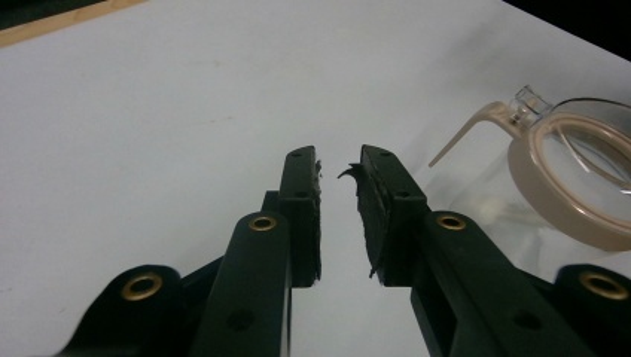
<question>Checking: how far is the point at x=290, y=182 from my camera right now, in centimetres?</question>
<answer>9.0</answer>
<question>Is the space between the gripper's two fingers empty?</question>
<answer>Yes, it's empty.</answer>
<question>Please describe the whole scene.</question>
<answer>A black two-fingered gripper with worn, torn pads on its fingertips points out over a plain white surface. To the right, partly cut off by the photo's edge, is a clear object with a beige rim and a thin beige arm sticking out. A strip of light wood edging shows at the top left, and the top right corner is dark.</answer>
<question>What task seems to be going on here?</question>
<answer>Possibly reaching for an object on the table</answer>
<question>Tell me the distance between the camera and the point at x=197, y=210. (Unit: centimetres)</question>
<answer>21.7</answer>
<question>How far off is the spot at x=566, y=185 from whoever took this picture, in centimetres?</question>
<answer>16.8</answer>
